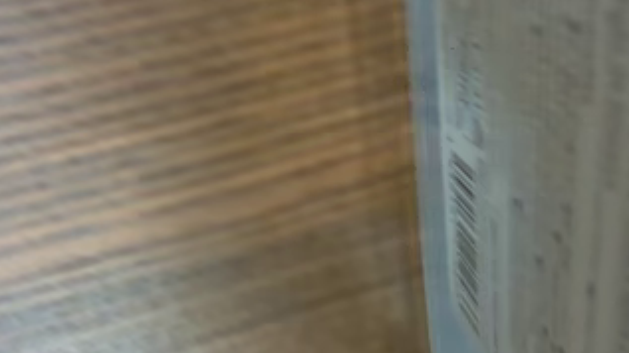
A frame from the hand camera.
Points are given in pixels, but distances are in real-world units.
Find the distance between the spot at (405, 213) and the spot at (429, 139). 1.5 cm.
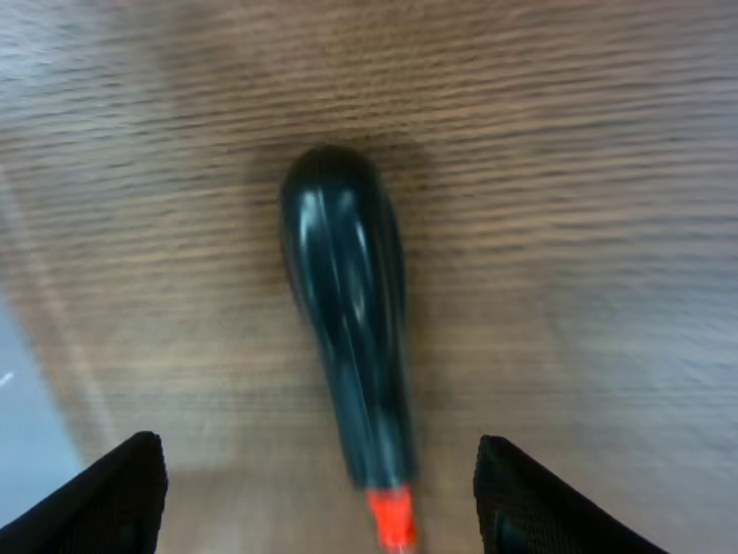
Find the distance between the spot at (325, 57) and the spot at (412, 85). 1.8 cm.
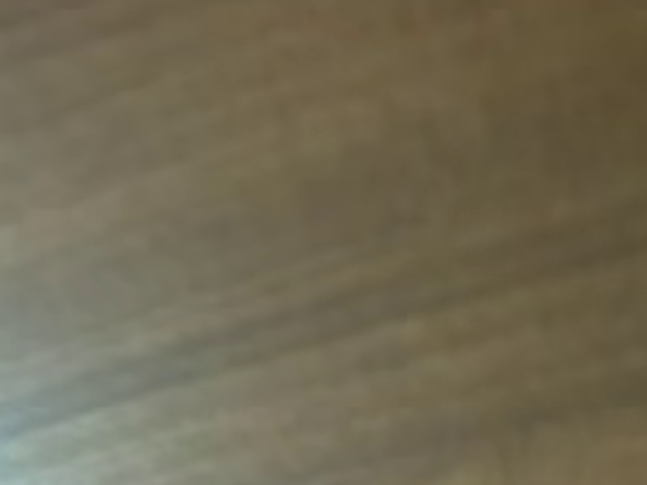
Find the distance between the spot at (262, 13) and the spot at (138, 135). 5.5 cm.
